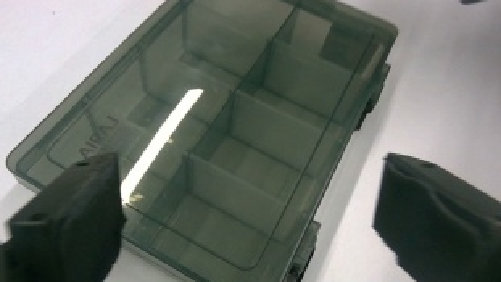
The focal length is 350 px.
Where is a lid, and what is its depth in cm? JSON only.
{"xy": [224, 102], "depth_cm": 18.9}
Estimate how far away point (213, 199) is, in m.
0.19
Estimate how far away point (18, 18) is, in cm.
25.8
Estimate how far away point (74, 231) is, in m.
0.07
